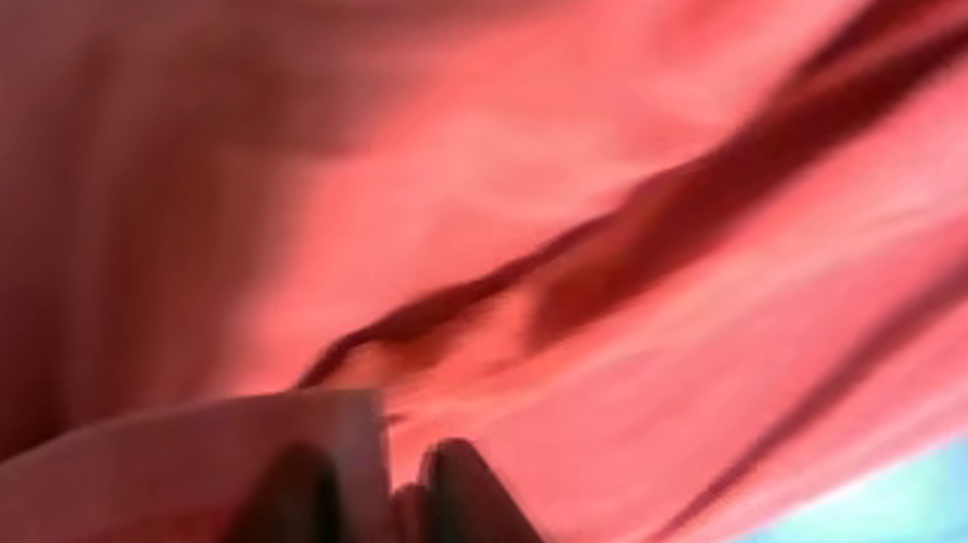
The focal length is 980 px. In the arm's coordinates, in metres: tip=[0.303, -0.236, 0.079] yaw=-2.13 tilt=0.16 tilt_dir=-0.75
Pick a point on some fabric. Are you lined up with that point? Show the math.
Fabric: pixel (737, 107)
Where the gripper would land: (361, 232)
Gap right in the image ≈ 0.062 m
Gap up in the image ≈ 0.019 m
Image right, in the arm's axes = (cos(yaw), sin(yaw)) = (cos(-2.13), sin(-2.13)) = (-0.531, -0.848)
Image up, in the arm's axes = (-sin(yaw), cos(yaw)) = (0.848, -0.531)
Move = gap right * image right + gap up * image up = 0.062 * (-0.531, -0.848) + 0.019 * (0.848, -0.531) = (-0.017, -0.063) m
Goal = tip + move = (0.303, -0.236) + (-0.017, -0.063) = (0.286, -0.299) m
Distance to move = sqrt((-0.017)^2 + (-0.063)^2) = 0.065 m
Lined up (within 0.02 m)? 0.065 >= 0.02, so no
